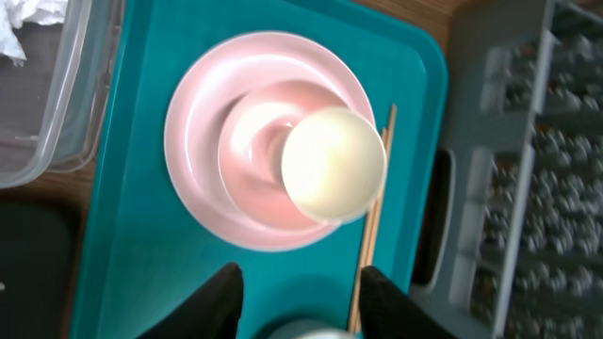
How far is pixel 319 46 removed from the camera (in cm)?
26.7

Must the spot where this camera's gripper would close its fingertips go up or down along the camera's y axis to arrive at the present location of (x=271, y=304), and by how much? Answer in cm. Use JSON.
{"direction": "down", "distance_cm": 9.4}

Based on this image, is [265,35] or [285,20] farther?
[285,20]

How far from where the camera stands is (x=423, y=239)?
0.338 metres

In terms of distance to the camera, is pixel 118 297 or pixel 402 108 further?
pixel 402 108

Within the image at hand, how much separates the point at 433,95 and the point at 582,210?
0.266m

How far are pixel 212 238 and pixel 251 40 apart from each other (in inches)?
6.77

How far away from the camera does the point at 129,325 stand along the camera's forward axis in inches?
9.95

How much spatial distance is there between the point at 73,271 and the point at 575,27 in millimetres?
537

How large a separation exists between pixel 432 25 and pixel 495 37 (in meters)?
0.067

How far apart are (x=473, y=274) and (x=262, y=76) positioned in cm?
26.5

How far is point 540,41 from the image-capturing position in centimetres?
25.8

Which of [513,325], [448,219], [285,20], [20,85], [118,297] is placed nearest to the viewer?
[20,85]

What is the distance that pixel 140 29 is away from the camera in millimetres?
238

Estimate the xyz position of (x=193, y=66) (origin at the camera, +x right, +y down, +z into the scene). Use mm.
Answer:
(-84, -80, 234)

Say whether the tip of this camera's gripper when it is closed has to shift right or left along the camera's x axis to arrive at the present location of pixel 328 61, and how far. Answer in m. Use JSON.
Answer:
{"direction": "right", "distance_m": 0.024}

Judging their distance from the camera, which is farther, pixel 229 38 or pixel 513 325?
pixel 513 325

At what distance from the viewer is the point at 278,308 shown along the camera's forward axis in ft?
0.961

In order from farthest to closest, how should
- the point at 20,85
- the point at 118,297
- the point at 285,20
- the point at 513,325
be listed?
the point at 513,325
the point at 285,20
the point at 118,297
the point at 20,85

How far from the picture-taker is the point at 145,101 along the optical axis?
247mm

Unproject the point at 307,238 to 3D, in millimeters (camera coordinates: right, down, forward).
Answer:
(5, 61, 274)

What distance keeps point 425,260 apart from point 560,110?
0.245 m

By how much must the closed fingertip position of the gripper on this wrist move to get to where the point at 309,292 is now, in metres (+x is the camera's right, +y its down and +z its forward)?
(0.008, 0.087, 0.207)

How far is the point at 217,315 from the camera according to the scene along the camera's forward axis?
2.72 inches

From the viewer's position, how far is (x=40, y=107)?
223mm

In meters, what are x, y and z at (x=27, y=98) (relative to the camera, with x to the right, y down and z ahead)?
(-0.199, -0.052, 0.220)

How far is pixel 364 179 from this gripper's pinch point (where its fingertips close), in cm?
12.9
